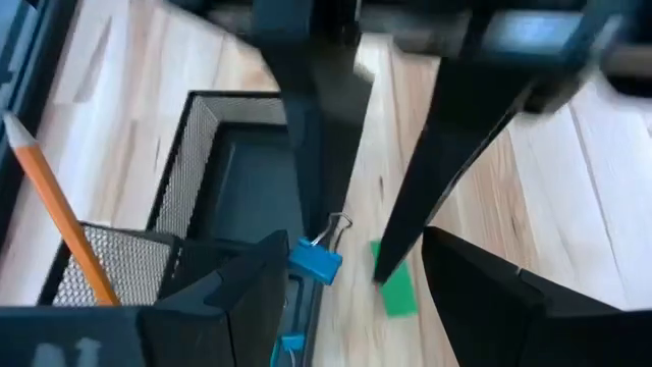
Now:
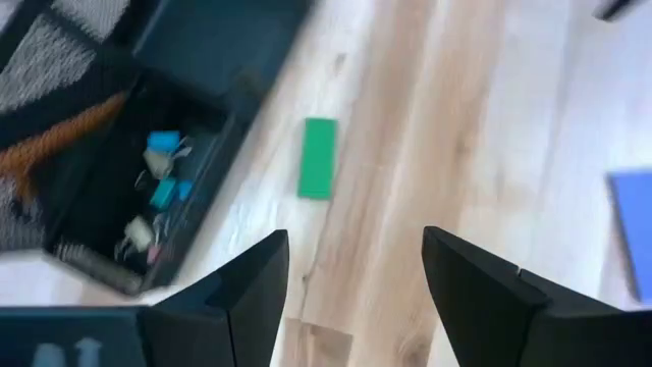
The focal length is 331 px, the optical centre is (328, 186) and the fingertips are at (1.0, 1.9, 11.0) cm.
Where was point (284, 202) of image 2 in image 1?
[377, 325]
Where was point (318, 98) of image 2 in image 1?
[373, 222]
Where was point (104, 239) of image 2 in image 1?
out of view
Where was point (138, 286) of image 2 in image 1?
out of view
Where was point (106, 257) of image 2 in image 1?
out of view
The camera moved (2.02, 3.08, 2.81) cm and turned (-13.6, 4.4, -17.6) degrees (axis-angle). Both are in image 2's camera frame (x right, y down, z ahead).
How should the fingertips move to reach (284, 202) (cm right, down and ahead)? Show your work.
In image 1: (377, 325)
Lens distortion: small
With the camera's turn undone = (377, 325) rotated by (13.6, -4.4, 17.6) degrees = (320, 244)
Parallax in y = 244 - 202 = 42 px
Pixels from centre = 244 - 186 = 58 px
Depth = (focal length · move down - pixels from centre · move ahead) / parallax = (331 · 3.08 - 58 · 2.81) / 42 = (1019.48 - 162.98) / 42 = 856.5 / 42 = 20.4 cm
Right of the camera = (x - centre x) · depth / focal length = (284 - 328) · 20.4 / 331 = -2.7 cm
Down from the camera = (y - centre y) · depth / focal length = (202 - 186) · 20.4 / 331 = 1.0 cm
From the fingertips = (right, down, depth) - fingertips = (-2.7, 1.0, 20.4) - (1.0, 1.9, 11.0) = (-3.7, -0.9, 9.4) cm
Between the fingers? no
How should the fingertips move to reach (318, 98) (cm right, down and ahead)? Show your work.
In image 1: (373, 222)
Lens distortion: small
With the camera's turn undone = (373, 222) rotated by (13.6, -4.4, 17.6) degrees = (347, 152)
Parallax in y = 152 - 98 = 54 px
Pixels from centre = 152 - 186 = -34 px
Depth = (focal length · move down - pixels from centre · move ahead) / parallax = (331 · 3.08 - (-34) · 2.81) / 54 = (1019.48 - (-95.54)) / 54 = 1115.02 / 54 = 20.6 cm
Right of the camera = (x - centre x) · depth / focal length = (318 - 328) · 20.6 / 331 = -0.6 cm
Down from the camera = (y - centre y) · depth / focal length = (98 - 186) · 20.6 / 331 = -5.5 cm
From the fingertips = (right, down, depth) - fingertips = (-0.6, -5.5, 20.6) - (1.0, 1.9, 11.0) = (-1.6, -7.4, 9.6) cm
Between the fingers? no
